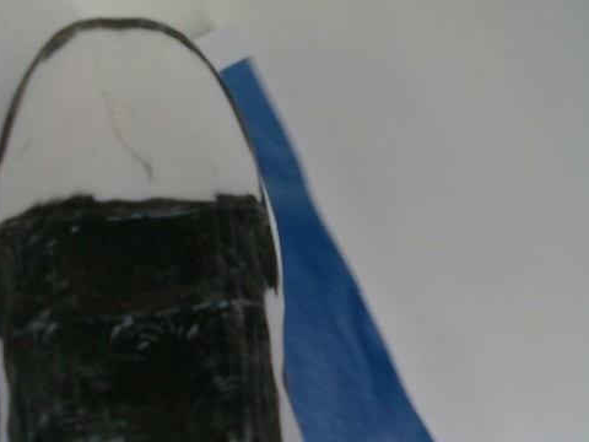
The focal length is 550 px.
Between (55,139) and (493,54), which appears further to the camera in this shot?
(493,54)

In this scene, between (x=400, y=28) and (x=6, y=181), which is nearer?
(x=6, y=181)

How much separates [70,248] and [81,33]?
0.190ft

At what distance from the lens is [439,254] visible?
0.185 meters

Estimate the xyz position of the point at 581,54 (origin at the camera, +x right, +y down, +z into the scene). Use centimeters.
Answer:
(9.5, -5.5, 18.5)

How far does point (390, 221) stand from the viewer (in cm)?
17.8

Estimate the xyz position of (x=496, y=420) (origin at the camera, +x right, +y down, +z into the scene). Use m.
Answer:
(0.074, 0.073, 0.203)

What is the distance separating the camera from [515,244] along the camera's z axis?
0.632 ft

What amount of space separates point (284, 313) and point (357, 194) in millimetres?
44

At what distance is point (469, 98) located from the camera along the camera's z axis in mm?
177

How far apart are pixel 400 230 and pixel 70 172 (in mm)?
113

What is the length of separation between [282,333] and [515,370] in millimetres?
96

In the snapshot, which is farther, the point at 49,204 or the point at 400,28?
the point at 400,28

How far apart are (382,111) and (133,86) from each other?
0.086 meters

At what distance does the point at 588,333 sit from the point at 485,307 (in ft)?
0.156

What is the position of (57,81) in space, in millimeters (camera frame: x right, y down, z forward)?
(-47, -27, 110)

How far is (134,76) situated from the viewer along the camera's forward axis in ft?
0.366

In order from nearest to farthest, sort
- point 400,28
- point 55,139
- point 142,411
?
point 142,411 < point 55,139 < point 400,28

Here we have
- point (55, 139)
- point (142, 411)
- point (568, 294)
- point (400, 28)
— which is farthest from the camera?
point (568, 294)

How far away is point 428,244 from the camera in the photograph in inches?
7.20

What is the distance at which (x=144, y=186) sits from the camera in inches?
3.50

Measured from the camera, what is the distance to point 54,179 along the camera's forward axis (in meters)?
0.093

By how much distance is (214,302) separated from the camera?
0.083 m
